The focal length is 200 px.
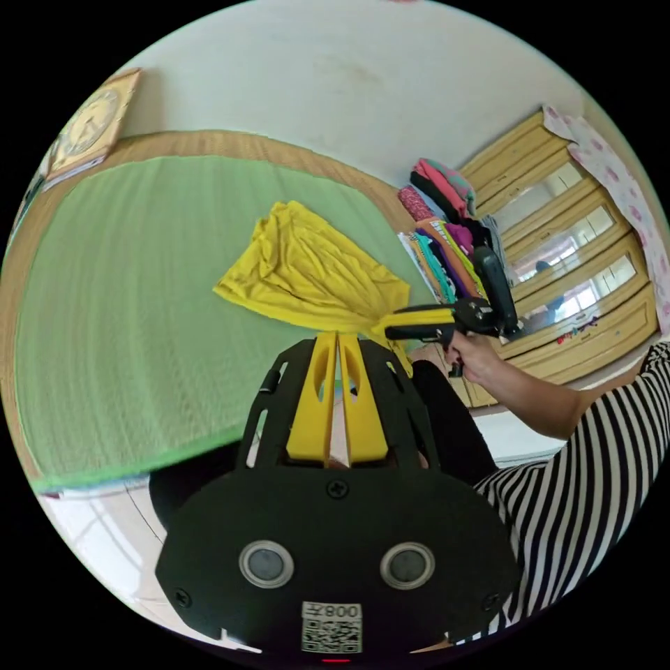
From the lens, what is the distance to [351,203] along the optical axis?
536mm

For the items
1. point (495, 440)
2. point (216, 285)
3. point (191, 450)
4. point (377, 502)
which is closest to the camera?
point (377, 502)

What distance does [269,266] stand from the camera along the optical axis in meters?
0.277

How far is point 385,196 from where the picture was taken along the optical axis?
776 mm

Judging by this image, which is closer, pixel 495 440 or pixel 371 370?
pixel 371 370

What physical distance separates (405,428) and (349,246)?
0.428 meters

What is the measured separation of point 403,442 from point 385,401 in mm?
19

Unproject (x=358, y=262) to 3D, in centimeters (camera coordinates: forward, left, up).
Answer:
(40.7, -4.4, 17.3)

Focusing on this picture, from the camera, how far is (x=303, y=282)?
303 millimetres

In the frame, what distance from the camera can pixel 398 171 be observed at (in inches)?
32.04

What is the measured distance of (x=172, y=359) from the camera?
0.174 m

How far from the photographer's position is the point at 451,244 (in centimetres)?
51.9

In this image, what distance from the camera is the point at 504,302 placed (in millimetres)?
178

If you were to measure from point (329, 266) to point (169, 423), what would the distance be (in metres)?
0.345

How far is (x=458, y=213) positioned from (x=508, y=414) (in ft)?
4.342

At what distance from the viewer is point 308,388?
0.275ft

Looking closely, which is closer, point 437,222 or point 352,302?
point 352,302

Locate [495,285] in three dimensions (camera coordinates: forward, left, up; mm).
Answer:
(172, -176, 63)

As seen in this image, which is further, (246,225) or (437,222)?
(437,222)

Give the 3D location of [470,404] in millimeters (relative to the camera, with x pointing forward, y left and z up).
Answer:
(1340, -1072, -510)

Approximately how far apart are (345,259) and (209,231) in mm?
268

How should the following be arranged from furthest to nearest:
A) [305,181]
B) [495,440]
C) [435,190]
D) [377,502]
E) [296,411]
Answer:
[495,440]
[435,190]
[305,181]
[296,411]
[377,502]

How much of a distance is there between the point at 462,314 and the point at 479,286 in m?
0.409
